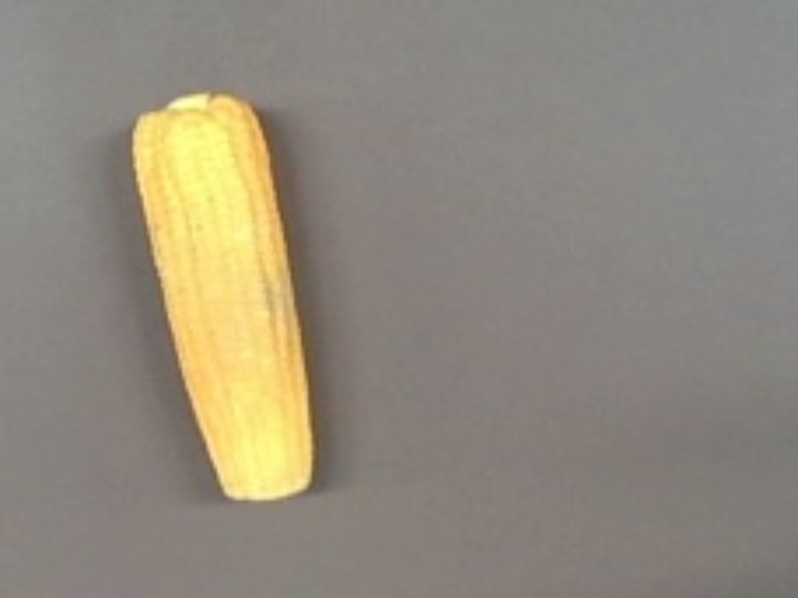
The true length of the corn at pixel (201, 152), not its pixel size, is 15.3 cm.
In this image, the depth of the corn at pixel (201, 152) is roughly 49.2 cm.
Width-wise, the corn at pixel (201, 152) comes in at 4.7 cm.
